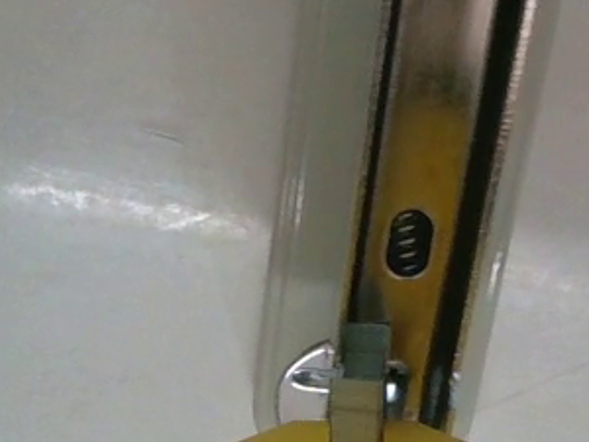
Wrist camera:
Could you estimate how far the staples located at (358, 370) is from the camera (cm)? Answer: Roughly 9.2 cm.
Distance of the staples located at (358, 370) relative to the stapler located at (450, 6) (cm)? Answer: roughly 4.3 cm
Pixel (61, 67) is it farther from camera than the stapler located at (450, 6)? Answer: yes
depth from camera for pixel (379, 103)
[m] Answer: About 0.083 m.
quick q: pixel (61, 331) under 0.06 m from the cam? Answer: no
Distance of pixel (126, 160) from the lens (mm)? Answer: 120 mm or so.
